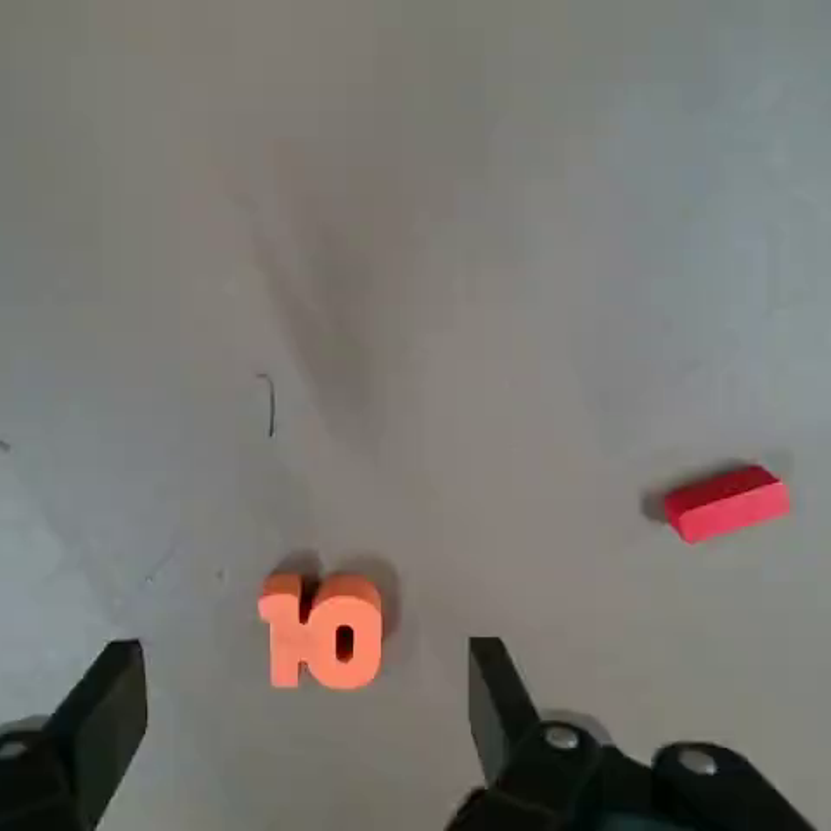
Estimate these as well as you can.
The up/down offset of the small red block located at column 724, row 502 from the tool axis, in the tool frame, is 24 mm up.
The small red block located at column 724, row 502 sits 132 mm from the gripper's fingertips.
